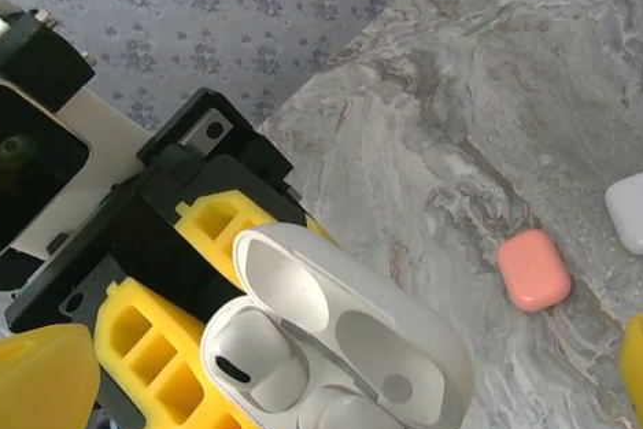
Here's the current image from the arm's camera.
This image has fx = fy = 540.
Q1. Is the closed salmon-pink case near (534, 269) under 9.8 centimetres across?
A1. yes

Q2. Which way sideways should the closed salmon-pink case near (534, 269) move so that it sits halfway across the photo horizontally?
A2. left

